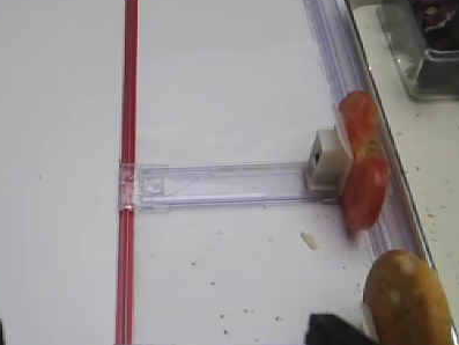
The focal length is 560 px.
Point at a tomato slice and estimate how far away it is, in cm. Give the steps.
Position in the image: (364, 192)
Endpoints: (364, 159), (364, 229)
Size in pixels = 229 - 159 = 70 px
True size ≈ 4.3 cm
Depth = focal length · true size / size in pixels = 560 · 4.3 / 70 = 34.4 cm
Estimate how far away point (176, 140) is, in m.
0.422
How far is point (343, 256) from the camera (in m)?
0.363
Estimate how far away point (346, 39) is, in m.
0.473
